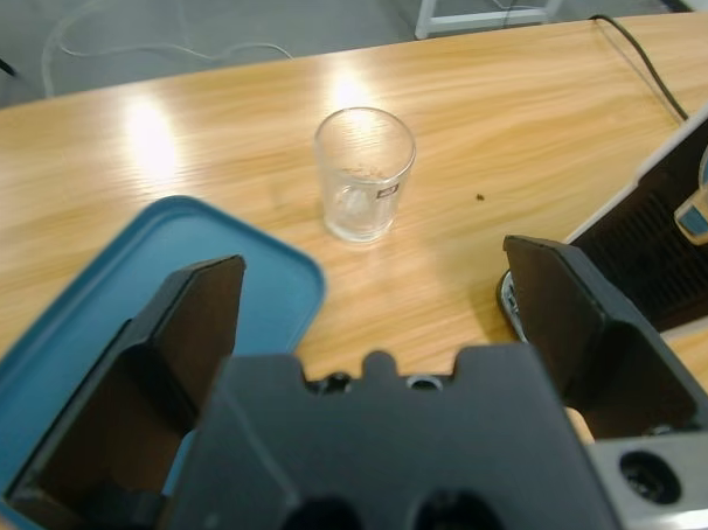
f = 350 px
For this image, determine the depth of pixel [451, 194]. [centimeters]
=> ~34.1 cm.
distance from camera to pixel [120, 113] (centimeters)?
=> ~36.0 cm.
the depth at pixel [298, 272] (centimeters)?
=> ~29.1 cm.
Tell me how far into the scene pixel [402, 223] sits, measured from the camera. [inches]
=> ~12.7 in.
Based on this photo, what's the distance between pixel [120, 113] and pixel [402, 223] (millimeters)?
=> ~301 mm.
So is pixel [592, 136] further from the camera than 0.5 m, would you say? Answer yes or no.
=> No.
